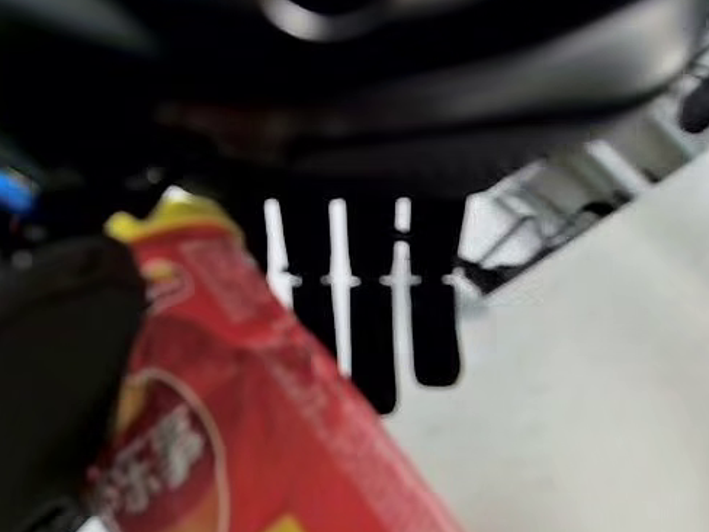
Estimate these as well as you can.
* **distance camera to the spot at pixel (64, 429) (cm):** 6.4
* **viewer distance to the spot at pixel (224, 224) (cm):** 9.6
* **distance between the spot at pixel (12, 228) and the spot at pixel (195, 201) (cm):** 3.3
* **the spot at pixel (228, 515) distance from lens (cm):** 7.5
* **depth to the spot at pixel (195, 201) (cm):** 9.0
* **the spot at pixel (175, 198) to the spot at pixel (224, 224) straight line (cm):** 1.4
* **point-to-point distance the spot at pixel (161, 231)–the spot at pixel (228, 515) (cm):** 5.5
